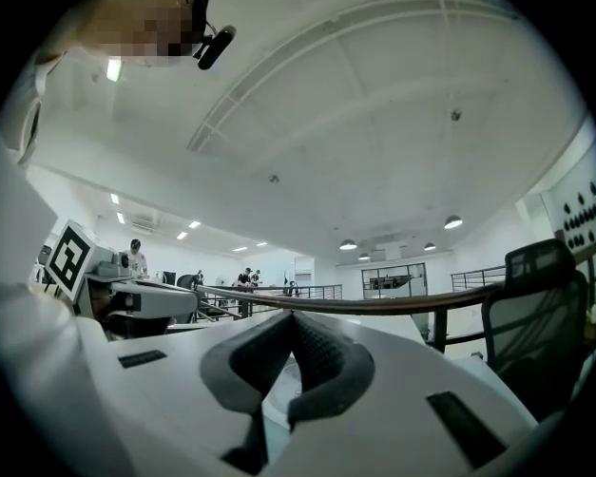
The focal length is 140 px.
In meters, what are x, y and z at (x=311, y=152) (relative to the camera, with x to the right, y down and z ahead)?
(0.279, -1.817, 2.761)

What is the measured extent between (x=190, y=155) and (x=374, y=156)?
387.2 cm

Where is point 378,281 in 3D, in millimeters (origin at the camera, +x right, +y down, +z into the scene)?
(3944, 2118, 6338)

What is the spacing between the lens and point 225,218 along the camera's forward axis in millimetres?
2962

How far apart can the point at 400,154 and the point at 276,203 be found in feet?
11.02

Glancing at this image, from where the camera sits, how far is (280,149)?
8.742ft

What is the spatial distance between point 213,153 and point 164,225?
5.36 metres

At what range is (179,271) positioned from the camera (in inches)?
216.06

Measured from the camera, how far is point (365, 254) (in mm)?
6521

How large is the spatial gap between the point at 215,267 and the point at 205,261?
1.852 feet

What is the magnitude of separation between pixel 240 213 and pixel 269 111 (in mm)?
2182

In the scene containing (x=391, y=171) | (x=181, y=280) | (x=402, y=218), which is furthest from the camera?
(x=402, y=218)

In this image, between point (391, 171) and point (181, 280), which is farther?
point (391, 171)

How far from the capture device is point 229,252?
7.22 m

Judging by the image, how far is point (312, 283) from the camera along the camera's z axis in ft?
18.98

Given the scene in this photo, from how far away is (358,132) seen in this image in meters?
2.25

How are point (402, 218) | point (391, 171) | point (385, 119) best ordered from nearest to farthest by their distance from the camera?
point (385, 119), point (391, 171), point (402, 218)

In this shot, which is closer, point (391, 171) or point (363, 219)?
point (391, 171)

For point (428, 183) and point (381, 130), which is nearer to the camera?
point (381, 130)

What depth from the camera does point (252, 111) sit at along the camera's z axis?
1.86 m

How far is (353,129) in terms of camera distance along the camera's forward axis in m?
2.21

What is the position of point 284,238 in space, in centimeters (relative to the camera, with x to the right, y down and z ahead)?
(-40.2, -1.4, 430.5)

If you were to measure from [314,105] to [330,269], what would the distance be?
6271 mm
